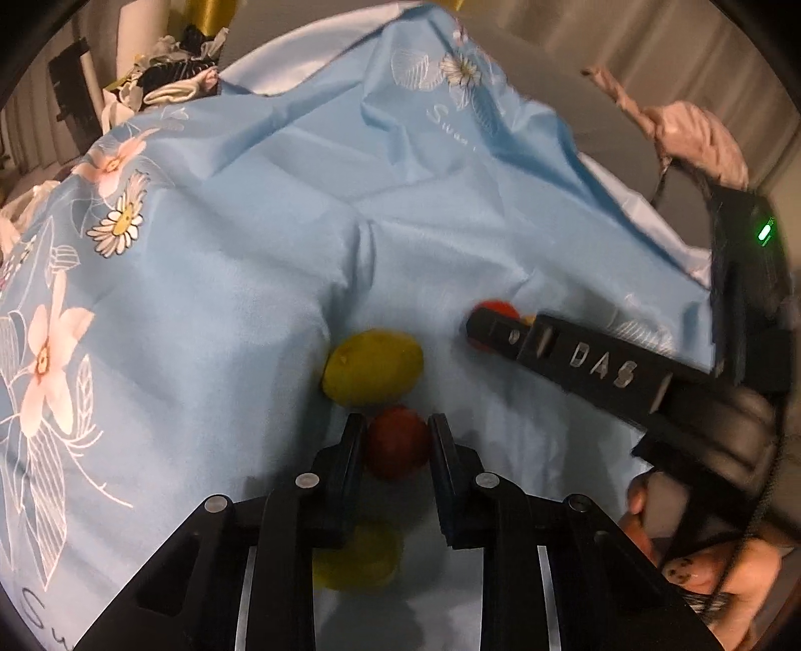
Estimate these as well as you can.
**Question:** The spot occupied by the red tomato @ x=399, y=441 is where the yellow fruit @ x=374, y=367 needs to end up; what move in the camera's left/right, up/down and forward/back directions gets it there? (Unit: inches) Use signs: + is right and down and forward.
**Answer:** (+0.4, +1.0, -0.5)

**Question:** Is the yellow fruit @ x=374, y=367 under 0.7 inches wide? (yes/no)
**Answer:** No.

